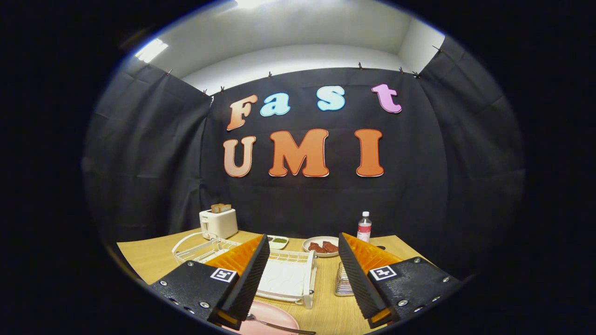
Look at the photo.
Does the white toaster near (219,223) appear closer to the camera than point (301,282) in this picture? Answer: Nope.
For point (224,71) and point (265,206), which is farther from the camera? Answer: point (224,71)
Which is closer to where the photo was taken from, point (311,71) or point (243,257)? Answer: point (243,257)
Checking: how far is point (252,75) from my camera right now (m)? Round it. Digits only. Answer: 1.09
